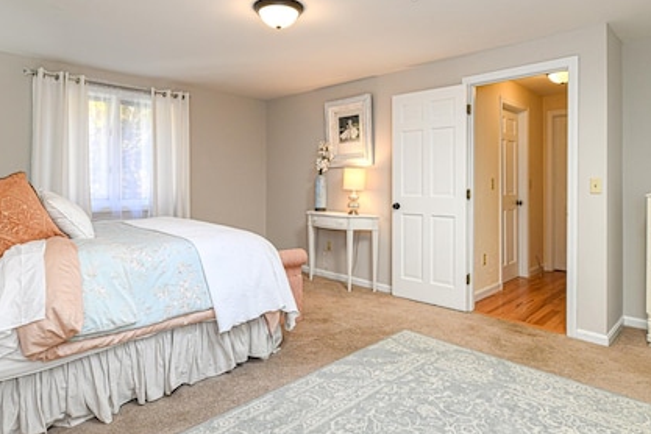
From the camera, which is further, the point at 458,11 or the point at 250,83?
the point at 250,83

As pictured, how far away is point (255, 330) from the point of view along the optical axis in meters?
2.66

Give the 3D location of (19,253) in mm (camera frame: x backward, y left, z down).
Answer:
(-1813, 1357, 156)

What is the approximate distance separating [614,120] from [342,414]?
111 inches

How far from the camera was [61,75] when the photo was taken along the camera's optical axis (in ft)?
12.0

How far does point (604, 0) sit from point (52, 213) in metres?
3.57

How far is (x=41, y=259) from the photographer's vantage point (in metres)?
1.80

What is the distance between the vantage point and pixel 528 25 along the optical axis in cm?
291

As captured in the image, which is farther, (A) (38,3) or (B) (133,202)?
(B) (133,202)

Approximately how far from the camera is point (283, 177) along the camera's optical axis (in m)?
5.43

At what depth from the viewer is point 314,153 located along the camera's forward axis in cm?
502

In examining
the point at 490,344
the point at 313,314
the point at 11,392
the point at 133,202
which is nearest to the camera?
the point at 11,392

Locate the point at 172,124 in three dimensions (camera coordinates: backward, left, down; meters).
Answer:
(-4.43, 1.68, -1.03)

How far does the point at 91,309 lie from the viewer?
1.88 metres

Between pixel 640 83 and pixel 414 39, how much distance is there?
181 centimetres

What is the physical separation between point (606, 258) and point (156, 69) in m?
4.17

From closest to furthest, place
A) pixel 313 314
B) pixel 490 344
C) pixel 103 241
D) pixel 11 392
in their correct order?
pixel 11 392 → pixel 103 241 → pixel 490 344 → pixel 313 314

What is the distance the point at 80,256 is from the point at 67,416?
0.73 metres

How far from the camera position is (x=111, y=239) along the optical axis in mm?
2405

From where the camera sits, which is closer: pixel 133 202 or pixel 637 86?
pixel 637 86

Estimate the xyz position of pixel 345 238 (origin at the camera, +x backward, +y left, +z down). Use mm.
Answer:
(-4785, -216, 217)

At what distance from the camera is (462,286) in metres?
3.79

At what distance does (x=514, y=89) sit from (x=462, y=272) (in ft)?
7.58
